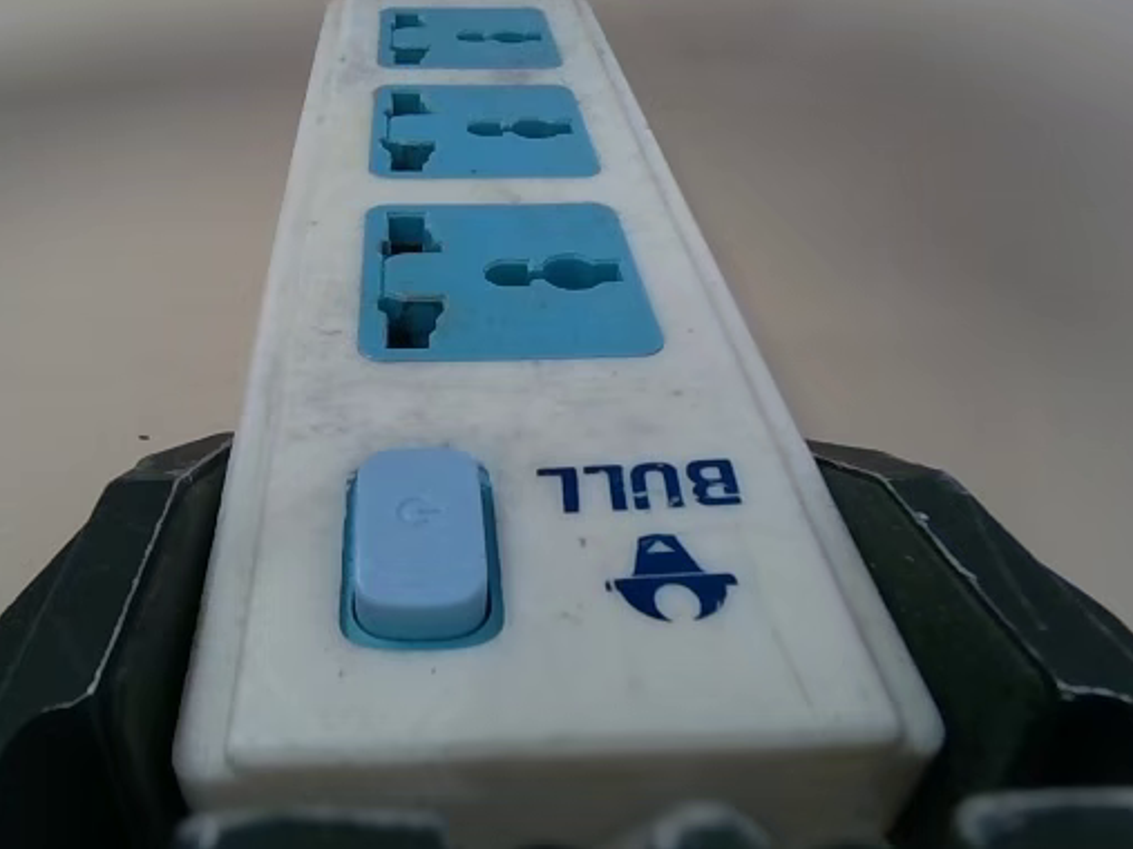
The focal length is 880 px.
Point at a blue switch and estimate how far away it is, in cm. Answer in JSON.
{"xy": [421, 570], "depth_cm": 6.7}
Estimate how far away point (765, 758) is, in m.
0.06
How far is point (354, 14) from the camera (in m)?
0.17
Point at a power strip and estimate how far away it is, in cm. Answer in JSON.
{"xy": [541, 590], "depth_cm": 6.9}
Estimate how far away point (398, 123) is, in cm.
13.5
